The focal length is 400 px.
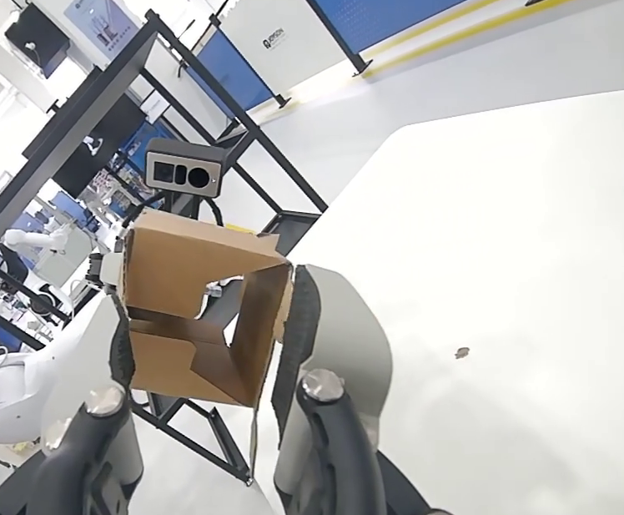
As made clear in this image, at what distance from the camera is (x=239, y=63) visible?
366.3 cm

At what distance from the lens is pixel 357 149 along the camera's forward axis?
7.795 ft

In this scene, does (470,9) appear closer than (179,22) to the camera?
Yes

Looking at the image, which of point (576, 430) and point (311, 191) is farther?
point (311, 191)

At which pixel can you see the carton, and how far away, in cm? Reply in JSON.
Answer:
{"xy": [182, 251], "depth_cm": 19.0}

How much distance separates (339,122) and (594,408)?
8.928ft

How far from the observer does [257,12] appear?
313.5 cm

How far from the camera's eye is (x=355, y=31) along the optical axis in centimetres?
284.4

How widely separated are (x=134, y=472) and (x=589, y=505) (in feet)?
1.029

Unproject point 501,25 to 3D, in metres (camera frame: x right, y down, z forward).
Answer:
(0.944, -1.155, 2.286)

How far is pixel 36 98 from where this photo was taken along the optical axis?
4.157 m

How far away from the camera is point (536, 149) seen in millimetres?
538

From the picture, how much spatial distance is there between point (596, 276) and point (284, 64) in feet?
11.495

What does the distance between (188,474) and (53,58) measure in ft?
10.337

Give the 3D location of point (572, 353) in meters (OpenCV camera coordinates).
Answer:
(0.200, 0.078, 0.354)

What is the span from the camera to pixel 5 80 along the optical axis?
13.830ft

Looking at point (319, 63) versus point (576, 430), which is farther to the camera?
point (319, 63)

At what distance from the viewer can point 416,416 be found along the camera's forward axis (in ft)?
1.285
